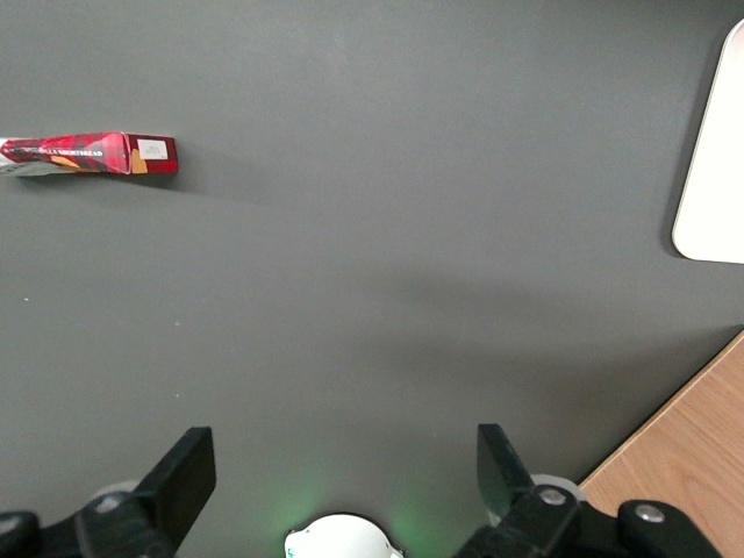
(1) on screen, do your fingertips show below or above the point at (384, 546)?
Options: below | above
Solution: above
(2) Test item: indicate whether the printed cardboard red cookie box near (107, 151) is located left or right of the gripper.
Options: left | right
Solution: left
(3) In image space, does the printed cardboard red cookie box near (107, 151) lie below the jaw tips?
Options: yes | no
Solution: no
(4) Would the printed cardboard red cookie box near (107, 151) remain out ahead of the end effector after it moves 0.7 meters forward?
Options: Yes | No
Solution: No
